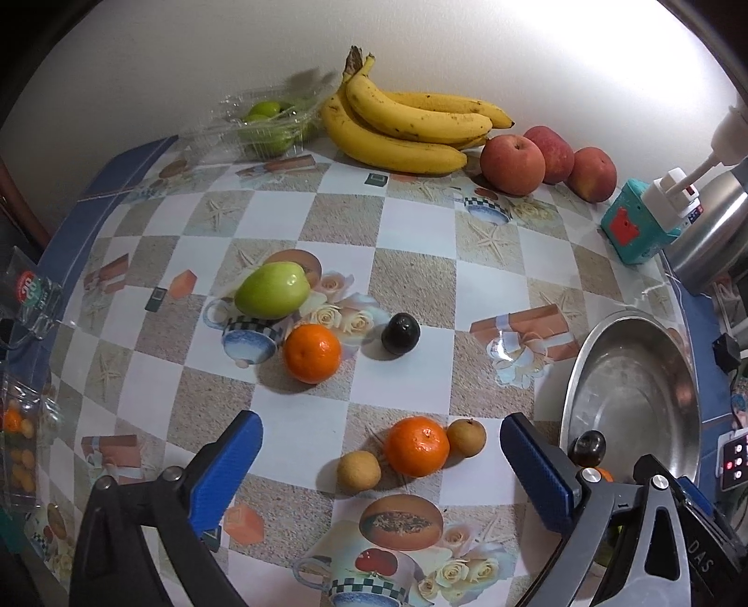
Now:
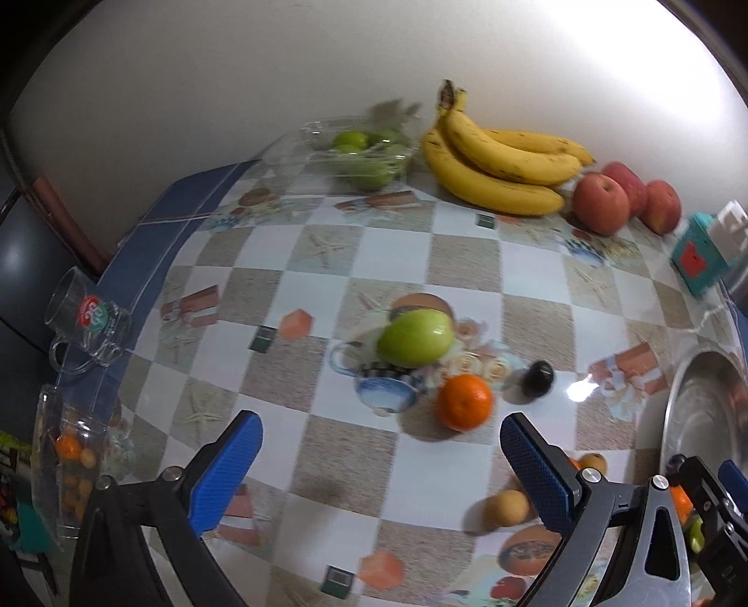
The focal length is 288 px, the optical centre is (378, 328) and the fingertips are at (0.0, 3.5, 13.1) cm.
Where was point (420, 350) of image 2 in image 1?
[269, 300]
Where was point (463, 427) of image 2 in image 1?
[305, 378]
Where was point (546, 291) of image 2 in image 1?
[428, 245]
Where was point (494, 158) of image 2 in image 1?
[389, 118]
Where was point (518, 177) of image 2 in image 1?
[413, 135]
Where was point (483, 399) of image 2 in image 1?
[326, 349]
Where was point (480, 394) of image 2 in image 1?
[323, 344]
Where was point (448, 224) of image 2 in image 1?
[335, 184]
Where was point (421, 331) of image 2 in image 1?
[271, 281]
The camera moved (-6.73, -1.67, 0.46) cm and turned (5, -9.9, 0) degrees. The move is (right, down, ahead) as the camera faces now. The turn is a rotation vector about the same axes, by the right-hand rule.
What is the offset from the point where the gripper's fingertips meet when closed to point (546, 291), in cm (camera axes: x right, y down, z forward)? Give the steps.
Match in image 1: (428, 245)
Lens distortion: too large to triangulate
Estimated depth: about 22.3 cm
Right of the camera: about 14.9 cm
Down from the camera: about -3.4 cm
From the fingertips = (right, down, depth) - fingertips = (14.9, -3.4, 22.3) - (0.0, 3.5, 13.1) = (14.9, -6.9, 9.2) cm
Would closing now pinch that exact spot? no
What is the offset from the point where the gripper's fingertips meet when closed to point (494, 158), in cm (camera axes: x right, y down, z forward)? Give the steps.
Match in image 1: (389, 118)
Lens distortion: too large to triangulate
Estimated depth: about 24.1 cm
Right of the camera: about 11.9 cm
Down from the camera: about -17.5 cm
From the fingertips = (right, down, depth) - fingertips = (11.9, -17.5, 24.1) - (0.0, 3.5, 13.1) = (11.9, -21.0, 11.0) cm
Would closing now pinch that exact spot? no
